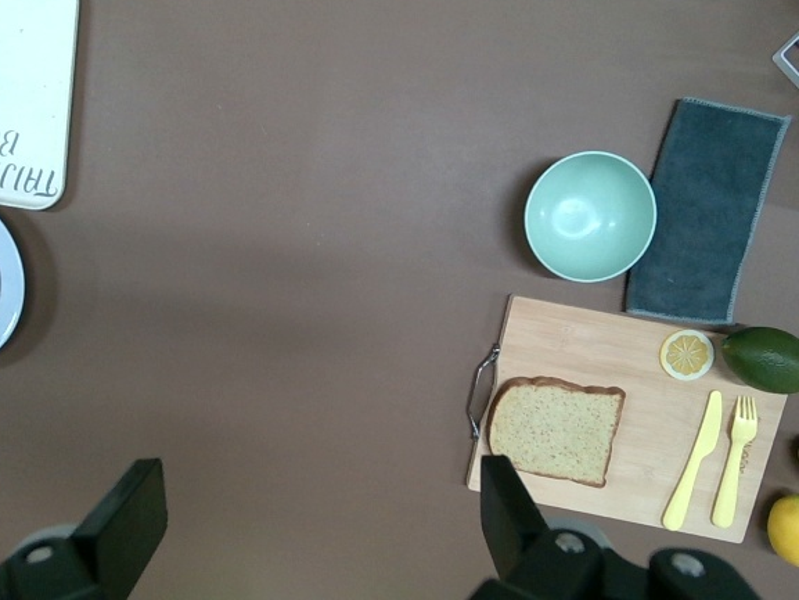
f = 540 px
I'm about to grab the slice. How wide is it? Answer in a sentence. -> The real width of the slice is roughly 14.6cm.
